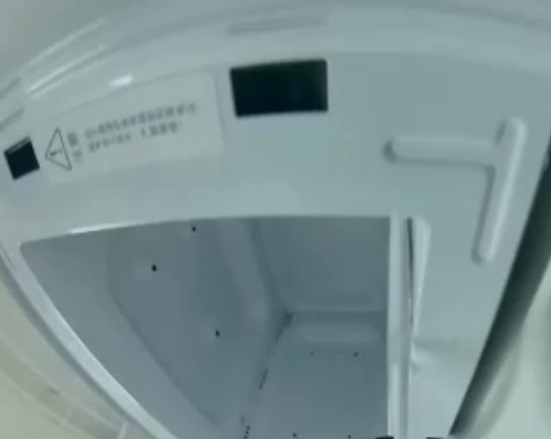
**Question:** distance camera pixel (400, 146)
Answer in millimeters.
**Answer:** Depth: 65 mm.

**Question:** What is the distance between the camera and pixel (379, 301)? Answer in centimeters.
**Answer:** Roughly 39.7 cm.

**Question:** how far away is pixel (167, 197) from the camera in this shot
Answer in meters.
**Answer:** 0.093 m from the camera.

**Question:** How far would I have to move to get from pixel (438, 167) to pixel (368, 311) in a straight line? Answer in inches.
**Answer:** It comes to 15.3 in.

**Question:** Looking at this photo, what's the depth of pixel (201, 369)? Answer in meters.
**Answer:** About 0.271 m.

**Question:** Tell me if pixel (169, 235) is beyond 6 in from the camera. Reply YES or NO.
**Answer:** YES

